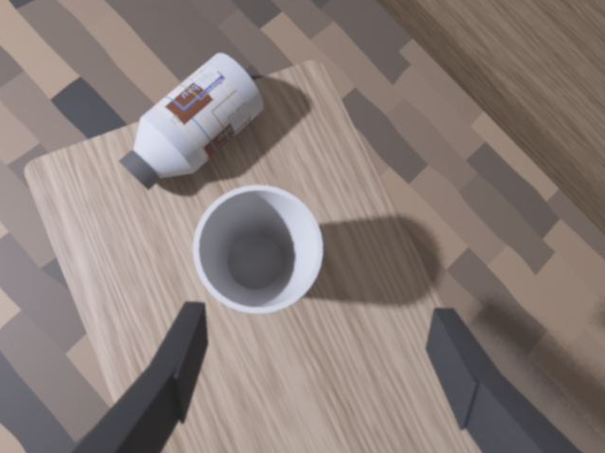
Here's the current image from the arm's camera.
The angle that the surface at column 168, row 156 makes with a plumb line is 42 deg.
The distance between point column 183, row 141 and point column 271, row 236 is 10 centimetres.
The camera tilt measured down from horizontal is 77 deg.
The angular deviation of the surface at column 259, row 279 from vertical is 90 deg.
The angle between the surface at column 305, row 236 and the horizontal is 84 deg.
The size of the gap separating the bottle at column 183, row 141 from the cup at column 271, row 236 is 6 centimetres.
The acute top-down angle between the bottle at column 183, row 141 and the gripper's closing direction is 48 deg.
